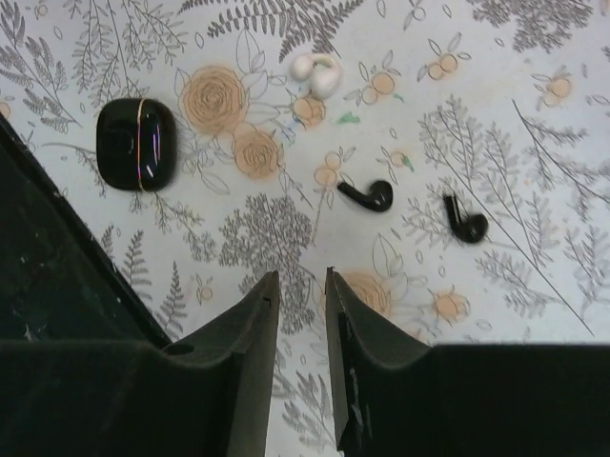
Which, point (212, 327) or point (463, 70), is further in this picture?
point (463, 70)

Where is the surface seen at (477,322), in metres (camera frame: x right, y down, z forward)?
(0.100, 0.052, 0.215)

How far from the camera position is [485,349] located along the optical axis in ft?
0.113

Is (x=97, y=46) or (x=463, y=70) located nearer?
(x=463, y=70)

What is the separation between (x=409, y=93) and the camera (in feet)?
0.683

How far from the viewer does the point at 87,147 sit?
0.231m

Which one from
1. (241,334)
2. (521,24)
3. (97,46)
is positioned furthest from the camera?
(97,46)

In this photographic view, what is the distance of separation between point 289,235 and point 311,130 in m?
0.062

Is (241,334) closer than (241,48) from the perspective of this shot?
Yes

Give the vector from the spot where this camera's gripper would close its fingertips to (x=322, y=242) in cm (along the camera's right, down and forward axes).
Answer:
(1.2, -1.3, 7.2)

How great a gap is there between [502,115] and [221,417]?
0.694 ft

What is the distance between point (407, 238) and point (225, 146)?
0.392ft

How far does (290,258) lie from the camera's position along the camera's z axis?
224 millimetres

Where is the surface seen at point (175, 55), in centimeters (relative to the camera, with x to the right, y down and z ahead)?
(-7.7, -10.5, 22.0)

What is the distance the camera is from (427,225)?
21.4 centimetres

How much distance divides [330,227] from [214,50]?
0.123 metres

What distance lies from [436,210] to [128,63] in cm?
20.3

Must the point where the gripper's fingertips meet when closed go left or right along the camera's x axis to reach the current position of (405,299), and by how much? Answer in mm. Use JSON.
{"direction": "right", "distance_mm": 60}

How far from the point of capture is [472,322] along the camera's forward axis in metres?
0.216

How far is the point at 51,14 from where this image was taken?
8.91 inches

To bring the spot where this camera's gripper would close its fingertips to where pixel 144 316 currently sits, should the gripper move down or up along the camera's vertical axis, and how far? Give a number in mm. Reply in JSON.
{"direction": "down", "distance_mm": 35}

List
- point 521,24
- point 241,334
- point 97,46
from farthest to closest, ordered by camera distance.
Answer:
point 97,46 > point 521,24 > point 241,334

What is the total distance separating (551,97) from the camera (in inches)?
7.90

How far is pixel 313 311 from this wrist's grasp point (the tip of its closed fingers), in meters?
0.081

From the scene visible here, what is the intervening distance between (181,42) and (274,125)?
0.074 meters

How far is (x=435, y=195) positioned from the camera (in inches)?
8.34

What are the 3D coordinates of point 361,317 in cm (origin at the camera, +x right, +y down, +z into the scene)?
(1.4, 2.2, 9.6)
